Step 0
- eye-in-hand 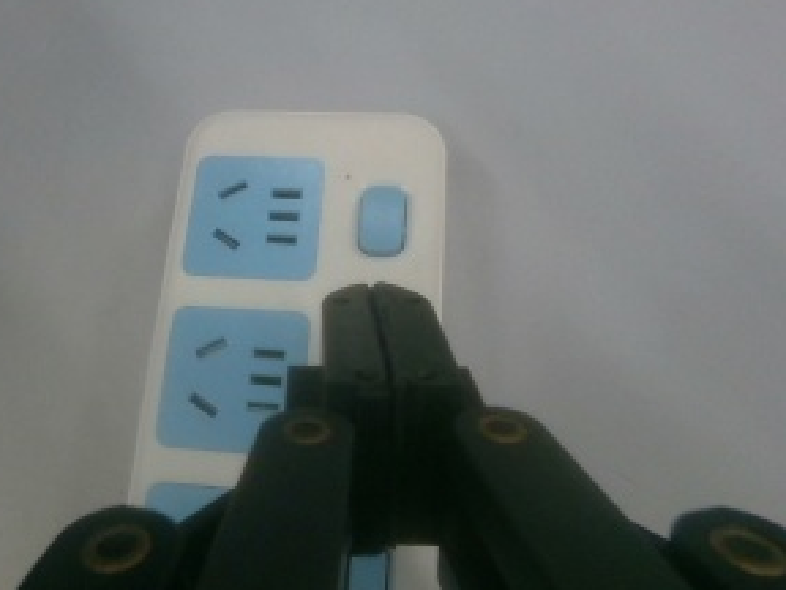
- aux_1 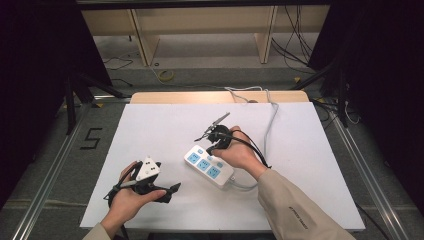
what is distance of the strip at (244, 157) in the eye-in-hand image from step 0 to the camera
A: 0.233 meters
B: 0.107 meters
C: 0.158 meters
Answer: C
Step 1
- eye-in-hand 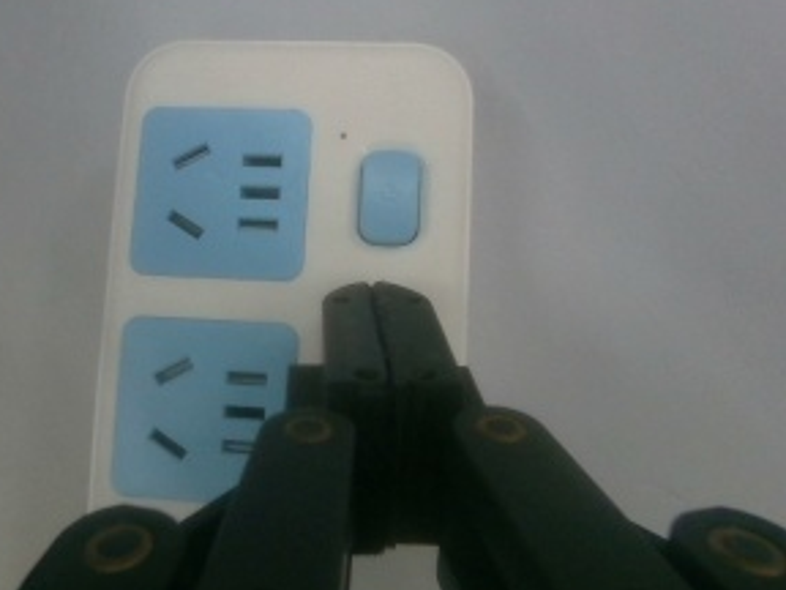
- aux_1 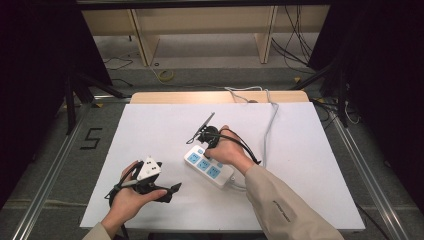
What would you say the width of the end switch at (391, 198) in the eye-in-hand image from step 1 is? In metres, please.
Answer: 0.012 meters
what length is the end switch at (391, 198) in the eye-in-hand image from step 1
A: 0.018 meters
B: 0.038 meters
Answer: A
